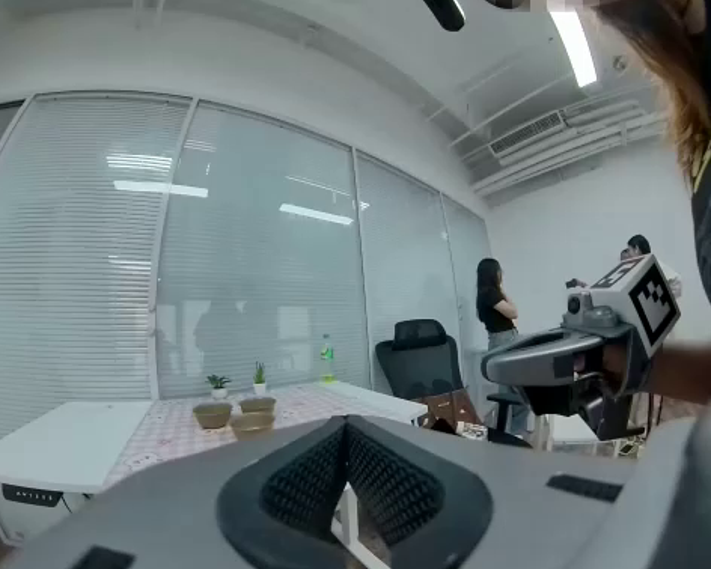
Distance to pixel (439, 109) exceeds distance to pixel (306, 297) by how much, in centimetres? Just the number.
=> 123.8
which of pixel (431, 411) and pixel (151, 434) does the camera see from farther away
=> pixel (431, 411)
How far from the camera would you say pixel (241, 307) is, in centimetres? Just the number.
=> 97.1
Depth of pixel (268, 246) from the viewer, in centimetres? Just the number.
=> 110.7
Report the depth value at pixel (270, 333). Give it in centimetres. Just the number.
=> 102.9
